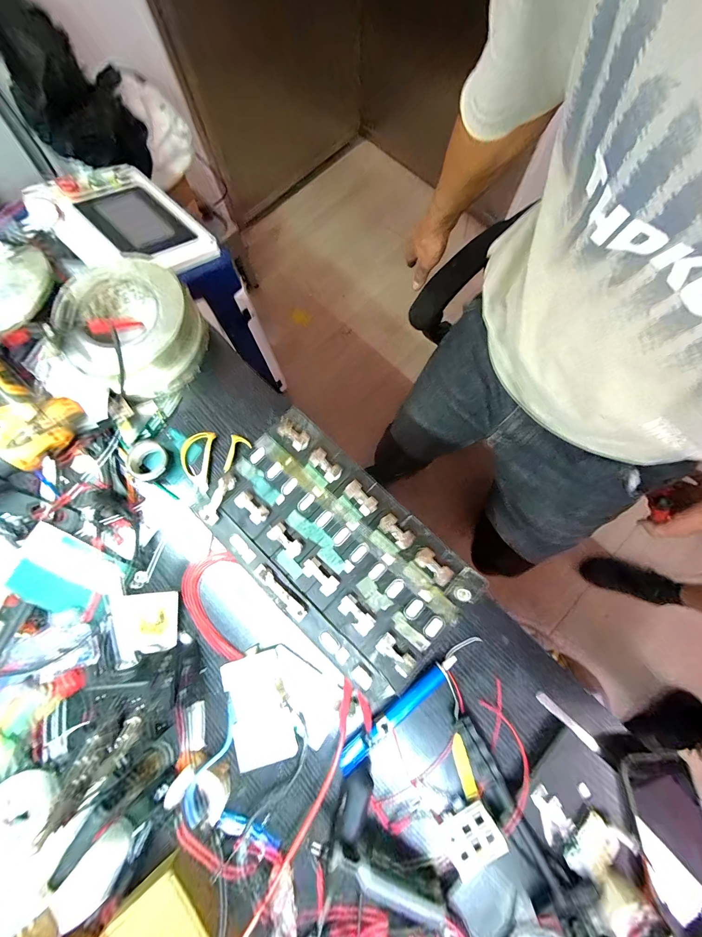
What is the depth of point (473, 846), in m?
0.383
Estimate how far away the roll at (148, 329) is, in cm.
52.4
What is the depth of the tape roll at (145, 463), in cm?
49.8
